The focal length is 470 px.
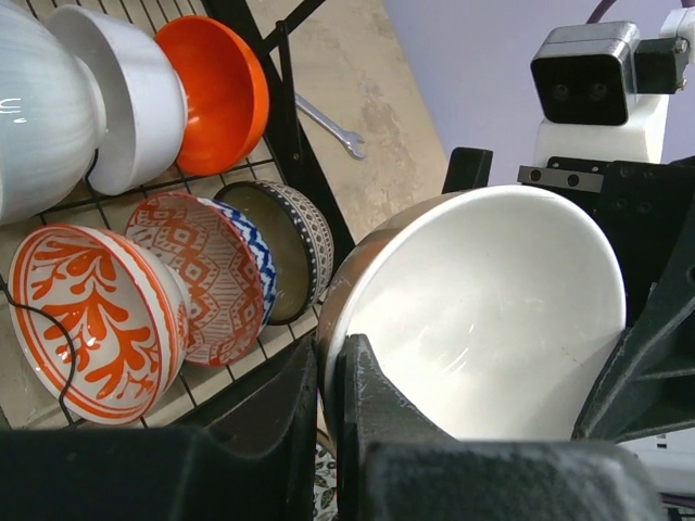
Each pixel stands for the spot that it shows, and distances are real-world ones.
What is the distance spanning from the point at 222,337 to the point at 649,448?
40.8 centimetres

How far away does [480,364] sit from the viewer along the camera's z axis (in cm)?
18.0

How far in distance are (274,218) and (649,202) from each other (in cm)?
22.3

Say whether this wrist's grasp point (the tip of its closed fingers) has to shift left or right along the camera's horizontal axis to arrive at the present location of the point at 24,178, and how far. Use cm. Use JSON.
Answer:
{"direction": "left", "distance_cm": 15.0}

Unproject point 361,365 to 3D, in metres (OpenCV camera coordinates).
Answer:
(0.003, 0.026, 0.115)

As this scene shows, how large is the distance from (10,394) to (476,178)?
0.294 meters

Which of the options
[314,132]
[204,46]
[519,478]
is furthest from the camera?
[314,132]

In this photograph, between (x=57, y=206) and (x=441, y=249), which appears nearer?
(x=441, y=249)

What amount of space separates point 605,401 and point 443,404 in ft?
0.185

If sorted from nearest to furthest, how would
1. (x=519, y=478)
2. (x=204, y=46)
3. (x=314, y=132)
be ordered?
(x=519, y=478) → (x=204, y=46) → (x=314, y=132)

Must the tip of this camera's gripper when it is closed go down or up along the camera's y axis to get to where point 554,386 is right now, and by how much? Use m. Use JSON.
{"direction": "down", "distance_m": 0.022}

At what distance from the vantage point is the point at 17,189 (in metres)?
0.225

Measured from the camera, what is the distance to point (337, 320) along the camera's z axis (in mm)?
127

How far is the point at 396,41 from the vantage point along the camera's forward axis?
0.751m

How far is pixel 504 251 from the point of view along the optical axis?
0.162m

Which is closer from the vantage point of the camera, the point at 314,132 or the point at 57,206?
the point at 57,206

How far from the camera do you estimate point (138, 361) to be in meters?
0.295

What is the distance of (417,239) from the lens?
15.5 cm

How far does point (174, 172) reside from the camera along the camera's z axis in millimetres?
380

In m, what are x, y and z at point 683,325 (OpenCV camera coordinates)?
(0.133, 0.025, 0.178)

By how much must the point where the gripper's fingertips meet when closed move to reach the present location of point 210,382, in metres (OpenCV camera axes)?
(-0.103, 0.067, 0.212)

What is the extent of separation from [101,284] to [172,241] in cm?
5.4

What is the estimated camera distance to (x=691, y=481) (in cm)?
40.2

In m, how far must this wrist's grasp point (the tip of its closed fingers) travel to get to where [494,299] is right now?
0.064

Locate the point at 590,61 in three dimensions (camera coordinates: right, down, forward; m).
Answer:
(0.106, -0.087, 0.199)

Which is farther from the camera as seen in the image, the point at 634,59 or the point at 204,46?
the point at 204,46
